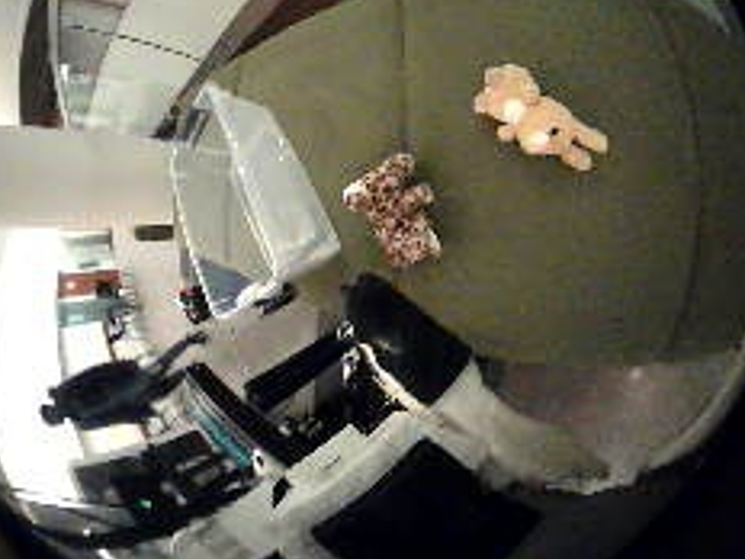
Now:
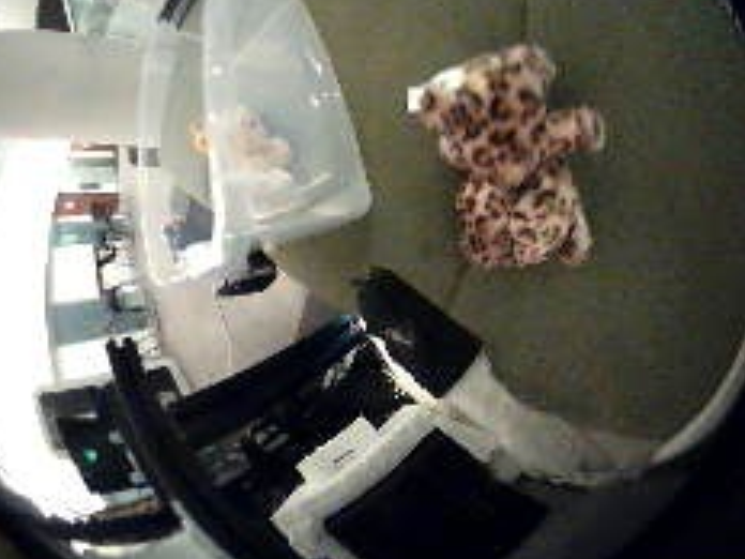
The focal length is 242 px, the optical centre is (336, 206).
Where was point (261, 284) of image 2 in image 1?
[289, 298]
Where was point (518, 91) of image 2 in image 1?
[383, 189]
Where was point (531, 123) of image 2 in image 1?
[391, 201]
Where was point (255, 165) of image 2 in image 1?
[282, 242]
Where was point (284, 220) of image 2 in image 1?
[297, 262]
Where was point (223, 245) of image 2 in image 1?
[276, 275]
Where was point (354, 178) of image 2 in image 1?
[328, 234]
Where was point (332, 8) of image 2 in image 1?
[297, 125]
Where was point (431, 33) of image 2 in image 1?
[355, 143]
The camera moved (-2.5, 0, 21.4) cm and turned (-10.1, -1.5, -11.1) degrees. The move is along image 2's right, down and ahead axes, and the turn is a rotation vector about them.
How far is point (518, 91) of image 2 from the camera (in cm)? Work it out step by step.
Match in image 1: (383, 189)
Lens distortion: too large to triangulate
Depth by eye ≈ 11.2 cm
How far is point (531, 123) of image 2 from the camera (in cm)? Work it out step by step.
Match in image 1: (391, 201)
Lens distortion: too large to triangulate
Depth by eye ≈ 11.4 cm
